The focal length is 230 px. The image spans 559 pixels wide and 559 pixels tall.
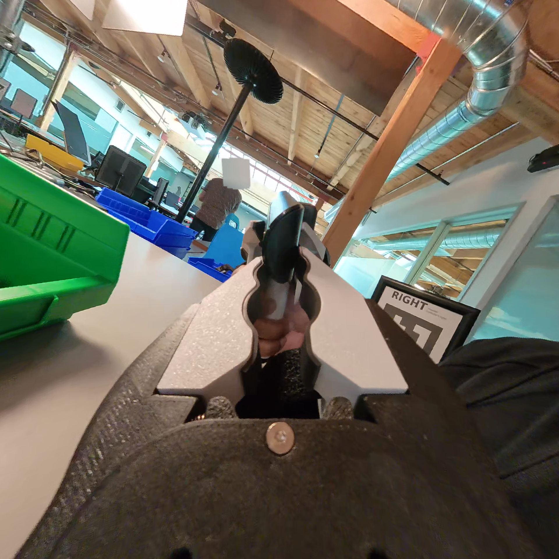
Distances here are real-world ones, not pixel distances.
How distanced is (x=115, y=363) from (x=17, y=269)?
0.13 m

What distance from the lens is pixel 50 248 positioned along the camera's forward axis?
214mm

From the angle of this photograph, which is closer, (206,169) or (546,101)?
(206,169)

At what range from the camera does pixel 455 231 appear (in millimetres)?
3107

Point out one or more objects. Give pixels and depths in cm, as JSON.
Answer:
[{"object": "framed marker sign", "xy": [423, 317], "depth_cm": 59.6}, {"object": "grey table", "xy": [90, 363], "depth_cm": 18.7}, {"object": "green bin", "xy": [60, 242], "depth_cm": 21.5}]

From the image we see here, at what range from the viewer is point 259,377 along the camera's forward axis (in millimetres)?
123

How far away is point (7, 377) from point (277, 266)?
182 millimetres

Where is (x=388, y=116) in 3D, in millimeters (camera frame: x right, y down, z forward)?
(1313, -1958, 2824)

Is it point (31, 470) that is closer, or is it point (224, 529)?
point (224, 529)

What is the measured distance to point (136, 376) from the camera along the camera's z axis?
0.07 metres

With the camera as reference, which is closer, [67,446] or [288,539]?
[288,539]

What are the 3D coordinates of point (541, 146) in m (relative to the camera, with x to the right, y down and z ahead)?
(2.305, -1.170, 2.064)

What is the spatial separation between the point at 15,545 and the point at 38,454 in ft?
0.12

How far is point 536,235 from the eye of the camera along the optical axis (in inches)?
70.35

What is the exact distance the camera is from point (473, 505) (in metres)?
0.04

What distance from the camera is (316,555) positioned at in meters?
0.04

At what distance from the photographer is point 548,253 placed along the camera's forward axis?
5.540 ft

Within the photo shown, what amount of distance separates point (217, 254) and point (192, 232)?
0.426ft
